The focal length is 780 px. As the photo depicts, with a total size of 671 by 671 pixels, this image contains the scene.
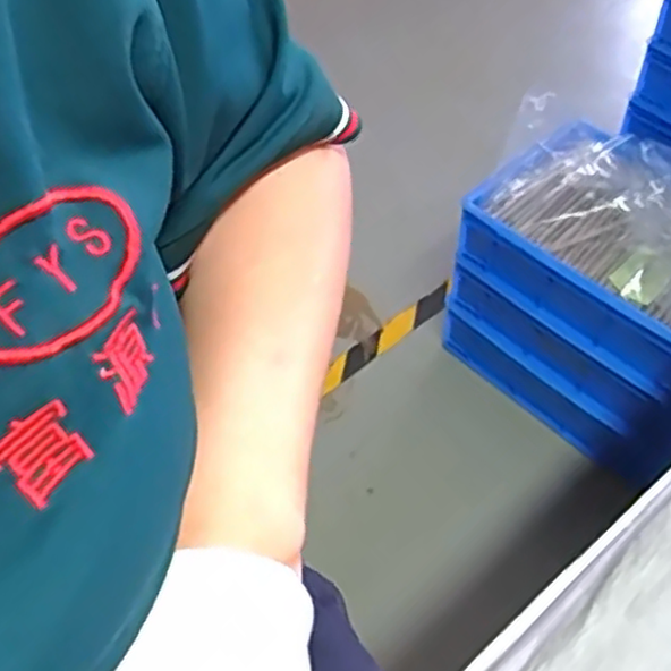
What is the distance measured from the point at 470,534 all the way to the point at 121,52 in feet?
4.153

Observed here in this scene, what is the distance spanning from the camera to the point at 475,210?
3.326ft

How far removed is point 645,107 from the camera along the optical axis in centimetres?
118.6

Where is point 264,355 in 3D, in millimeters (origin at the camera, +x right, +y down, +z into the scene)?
(-23, 6, 271)

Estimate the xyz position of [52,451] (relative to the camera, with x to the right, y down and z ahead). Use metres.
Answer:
(-0.057, 0.023, 0.169)

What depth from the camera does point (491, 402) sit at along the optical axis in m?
1.321

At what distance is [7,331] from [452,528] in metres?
1.282

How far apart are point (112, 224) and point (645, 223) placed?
939mm

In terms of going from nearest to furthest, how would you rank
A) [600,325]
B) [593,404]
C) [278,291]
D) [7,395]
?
[7,395]
[278,291]
[600,325]
[593,404]

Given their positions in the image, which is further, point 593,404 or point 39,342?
point 593,404

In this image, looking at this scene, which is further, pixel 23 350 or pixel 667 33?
pixel 667 33

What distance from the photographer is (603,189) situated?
1024 millimetres

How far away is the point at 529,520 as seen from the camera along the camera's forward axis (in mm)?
1270

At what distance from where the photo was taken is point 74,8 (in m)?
0.174

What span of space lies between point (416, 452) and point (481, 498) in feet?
0.458

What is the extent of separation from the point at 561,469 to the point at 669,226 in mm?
464

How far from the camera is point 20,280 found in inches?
6.40

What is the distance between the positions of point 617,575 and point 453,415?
1.108m

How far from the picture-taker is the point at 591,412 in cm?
107.0

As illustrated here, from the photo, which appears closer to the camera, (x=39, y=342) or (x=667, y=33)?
(x=39, y=342)

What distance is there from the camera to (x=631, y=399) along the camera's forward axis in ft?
3.243

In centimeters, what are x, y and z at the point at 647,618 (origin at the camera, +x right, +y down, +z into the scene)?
(10.2, 9.1, 25.4)

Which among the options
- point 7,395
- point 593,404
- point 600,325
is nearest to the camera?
point 7,395
